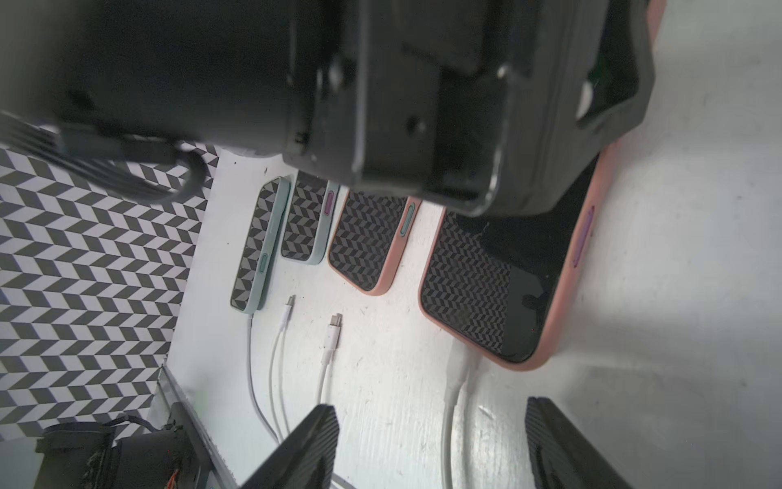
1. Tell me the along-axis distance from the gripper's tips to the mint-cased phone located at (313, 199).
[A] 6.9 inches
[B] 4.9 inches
A
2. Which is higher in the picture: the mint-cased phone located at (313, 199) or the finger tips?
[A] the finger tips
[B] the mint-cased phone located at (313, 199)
B
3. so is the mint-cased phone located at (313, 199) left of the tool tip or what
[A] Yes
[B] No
A
